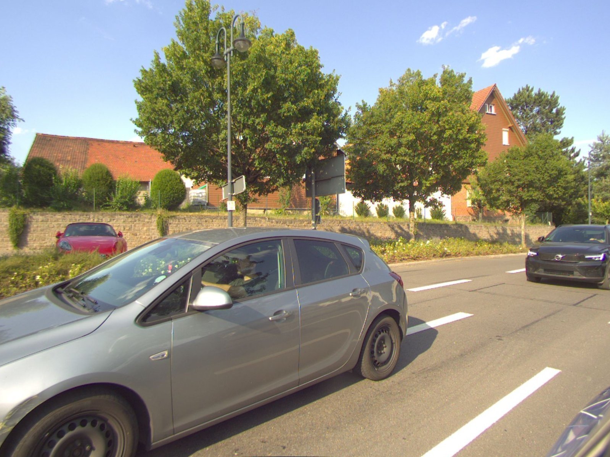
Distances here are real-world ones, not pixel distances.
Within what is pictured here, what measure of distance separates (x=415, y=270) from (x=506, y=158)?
53.9 ft

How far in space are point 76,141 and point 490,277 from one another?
4173cm

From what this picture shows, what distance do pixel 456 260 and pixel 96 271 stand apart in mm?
15961

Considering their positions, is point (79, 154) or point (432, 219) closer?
point (432, 219)

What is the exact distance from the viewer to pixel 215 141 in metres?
12.7

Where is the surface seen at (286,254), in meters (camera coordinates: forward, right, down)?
(3.10, -0.15, 0.21)

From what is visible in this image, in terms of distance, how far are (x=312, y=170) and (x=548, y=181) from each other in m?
17.2

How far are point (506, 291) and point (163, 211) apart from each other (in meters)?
18.7

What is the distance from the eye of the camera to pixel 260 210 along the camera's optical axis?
2714 cm

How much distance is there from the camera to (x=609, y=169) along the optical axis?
42.8 metres

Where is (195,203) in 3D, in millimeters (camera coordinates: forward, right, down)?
(25130, -7409, -1603)

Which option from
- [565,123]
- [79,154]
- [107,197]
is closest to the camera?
[107,197]

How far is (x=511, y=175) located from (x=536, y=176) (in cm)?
131

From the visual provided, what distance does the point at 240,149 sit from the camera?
14.7 meters

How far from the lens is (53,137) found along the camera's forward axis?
38.3 m

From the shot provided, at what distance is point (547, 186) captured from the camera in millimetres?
23618

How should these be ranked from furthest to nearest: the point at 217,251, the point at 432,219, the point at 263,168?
the point at 432,219 → the point at 263,168 → the point at 217,251

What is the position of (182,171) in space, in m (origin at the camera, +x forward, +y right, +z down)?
(13.10, -4.31, -1.93)

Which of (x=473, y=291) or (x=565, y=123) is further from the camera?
(x=565, y=123)

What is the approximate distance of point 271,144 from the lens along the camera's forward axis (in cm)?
1181

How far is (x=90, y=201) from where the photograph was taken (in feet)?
67.4

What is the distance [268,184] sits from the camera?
47.5 feet

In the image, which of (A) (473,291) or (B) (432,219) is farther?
(B) (432,219)
